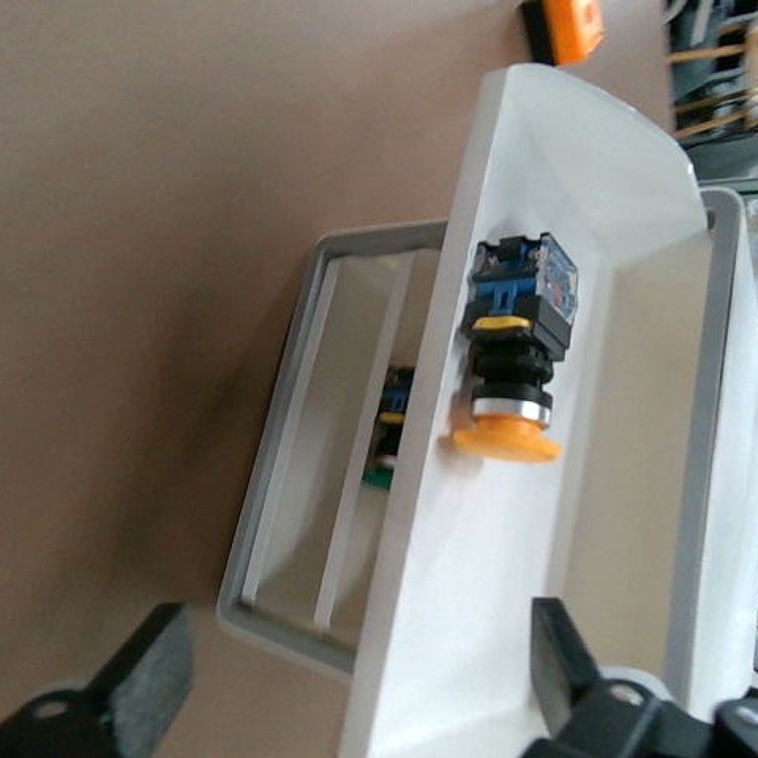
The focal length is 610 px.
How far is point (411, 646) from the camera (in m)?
0.210
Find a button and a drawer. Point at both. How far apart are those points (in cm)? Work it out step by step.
Button: at (517, 362), depth ≈ 22.0 cm
Drawer: at (604, 476), depth ≈ 32.9 cm
Offset in the image plane ≈ 8.8 cm
Depth offset = 32.9 − 22.0 = 10.9 cm
Distance = √(offset in the image plane² + depth offset²) = √(8.8² + 10.9²) = 14.0 cm
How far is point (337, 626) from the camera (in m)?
0.368
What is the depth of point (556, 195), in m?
0.292
